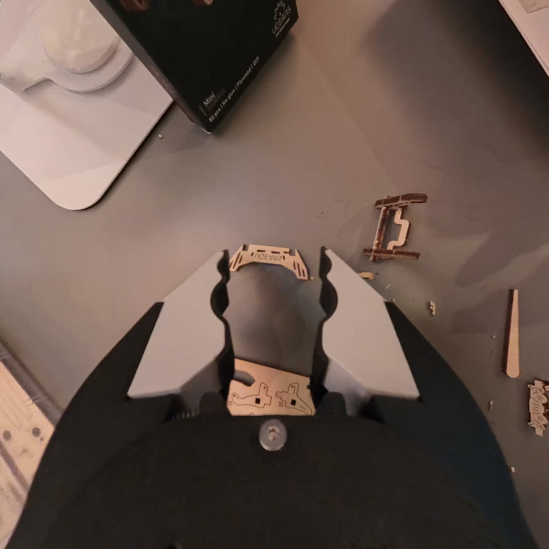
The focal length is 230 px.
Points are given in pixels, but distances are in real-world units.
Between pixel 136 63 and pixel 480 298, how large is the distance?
28.8 cm

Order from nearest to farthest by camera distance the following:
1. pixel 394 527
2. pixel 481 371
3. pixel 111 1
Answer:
1. pixel 394 527
2. pixel 111 1
3. pixel 481 371

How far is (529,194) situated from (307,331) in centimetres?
16.0

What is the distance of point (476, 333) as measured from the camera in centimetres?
14.5

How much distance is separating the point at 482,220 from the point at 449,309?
59 mm

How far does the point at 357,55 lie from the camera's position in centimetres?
15.2

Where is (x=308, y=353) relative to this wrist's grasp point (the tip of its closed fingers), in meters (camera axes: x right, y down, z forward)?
(0.023, 0.071, 0.008)

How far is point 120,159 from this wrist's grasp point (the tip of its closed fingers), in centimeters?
13.7

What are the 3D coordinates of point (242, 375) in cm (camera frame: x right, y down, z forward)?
(-2.3, 7.3, 16.6)

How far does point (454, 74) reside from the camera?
5.70 inches

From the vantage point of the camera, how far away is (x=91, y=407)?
0.058 meters

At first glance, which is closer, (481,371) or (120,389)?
(120,389)

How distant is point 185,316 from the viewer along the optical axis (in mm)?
84

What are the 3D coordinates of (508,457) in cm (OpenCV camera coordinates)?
(14.6, 11.4, 14.4)

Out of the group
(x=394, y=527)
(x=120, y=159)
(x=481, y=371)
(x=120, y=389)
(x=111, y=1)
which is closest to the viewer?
(x=394, y=527)

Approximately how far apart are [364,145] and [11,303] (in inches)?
11.83

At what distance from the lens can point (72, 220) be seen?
0.598 feet

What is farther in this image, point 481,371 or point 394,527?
point 481,371

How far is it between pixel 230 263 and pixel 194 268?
2.8 cm

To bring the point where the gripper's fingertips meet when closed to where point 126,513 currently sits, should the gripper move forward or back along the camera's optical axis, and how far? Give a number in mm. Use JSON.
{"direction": "back", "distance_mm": 112}

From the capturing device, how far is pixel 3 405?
18.1 cm

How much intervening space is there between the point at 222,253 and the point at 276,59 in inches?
5.70

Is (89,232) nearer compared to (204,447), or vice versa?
(204,447)

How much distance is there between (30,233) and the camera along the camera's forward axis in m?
0.188

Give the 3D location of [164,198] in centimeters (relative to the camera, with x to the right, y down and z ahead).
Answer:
(-8.2, -5.7, 17.2)

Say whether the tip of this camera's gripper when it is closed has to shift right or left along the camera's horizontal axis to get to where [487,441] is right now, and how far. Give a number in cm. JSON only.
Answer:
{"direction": "right", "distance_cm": 4.8}

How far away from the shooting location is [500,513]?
0.042m
